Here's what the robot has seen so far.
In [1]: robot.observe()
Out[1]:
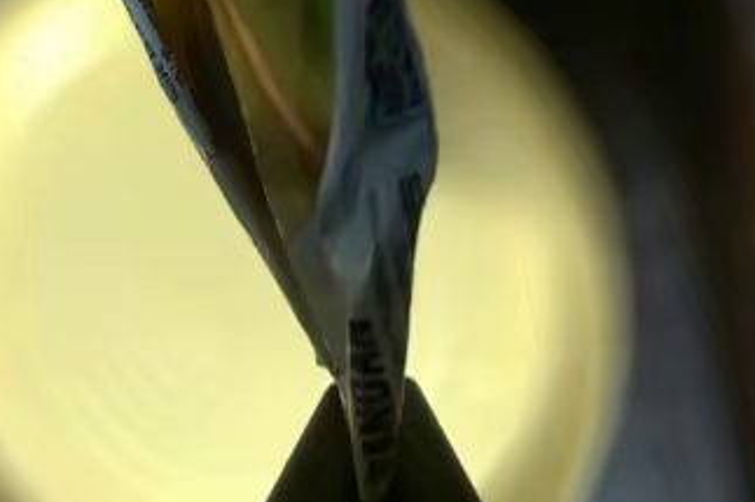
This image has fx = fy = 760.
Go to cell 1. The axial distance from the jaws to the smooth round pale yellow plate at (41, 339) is 3.3 inches.
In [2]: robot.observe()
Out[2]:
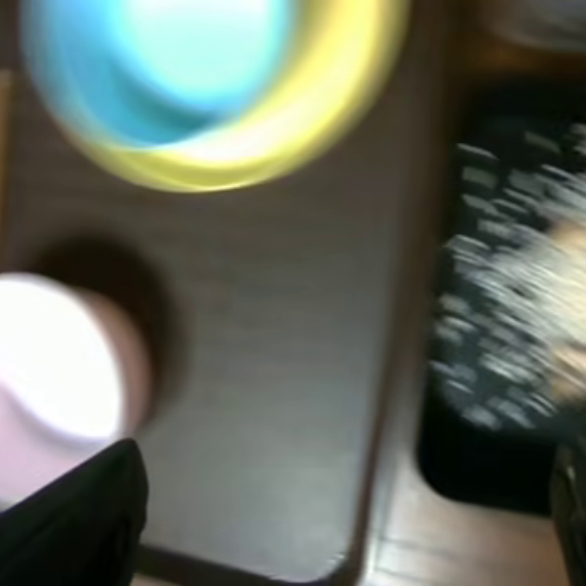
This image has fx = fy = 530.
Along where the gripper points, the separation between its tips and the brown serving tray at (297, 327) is 7.0 inches.
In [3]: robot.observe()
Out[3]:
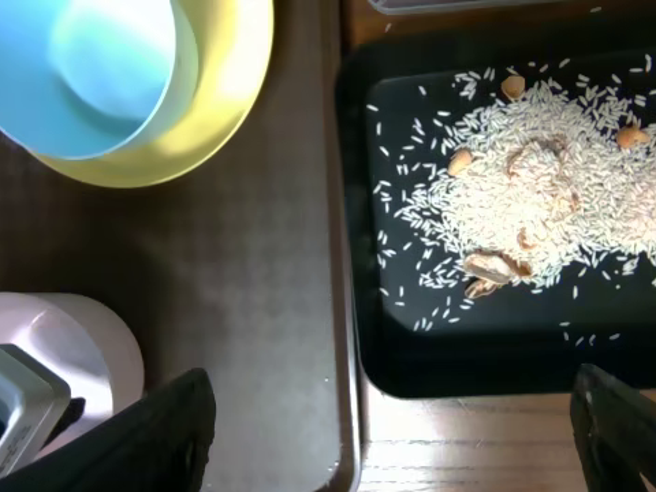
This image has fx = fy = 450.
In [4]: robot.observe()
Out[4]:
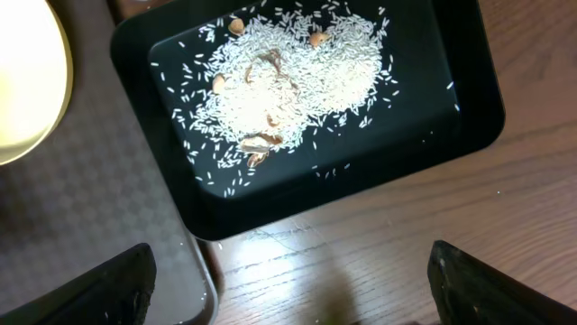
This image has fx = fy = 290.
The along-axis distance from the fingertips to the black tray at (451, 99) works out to 7.4 inches.
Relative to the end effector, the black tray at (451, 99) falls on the right.
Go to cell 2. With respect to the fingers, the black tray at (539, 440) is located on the right.
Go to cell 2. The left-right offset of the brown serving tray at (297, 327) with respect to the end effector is 0.9 inches to the left.
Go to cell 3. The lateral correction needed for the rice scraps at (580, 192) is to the right.
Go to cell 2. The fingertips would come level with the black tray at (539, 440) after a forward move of 5.4 inches.
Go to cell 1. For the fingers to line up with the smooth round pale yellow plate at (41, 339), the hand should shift 3.2 inches to the left.
